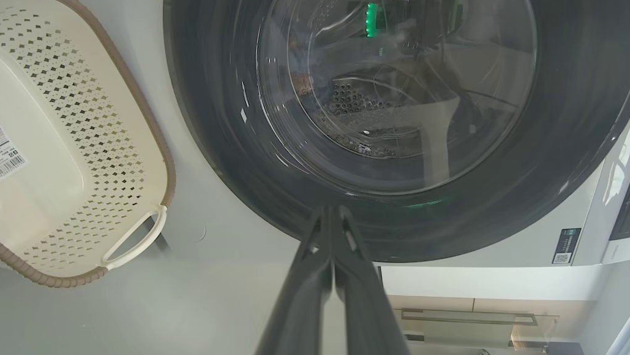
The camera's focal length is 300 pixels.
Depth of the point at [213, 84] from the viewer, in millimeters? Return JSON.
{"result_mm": 340}
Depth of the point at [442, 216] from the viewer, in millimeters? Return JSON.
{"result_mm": 363}
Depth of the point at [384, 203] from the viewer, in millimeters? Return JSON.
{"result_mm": 392}
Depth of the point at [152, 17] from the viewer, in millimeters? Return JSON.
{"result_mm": 343}
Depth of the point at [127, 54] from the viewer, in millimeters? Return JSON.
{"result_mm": 370}
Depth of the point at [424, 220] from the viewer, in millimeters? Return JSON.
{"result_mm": 367}
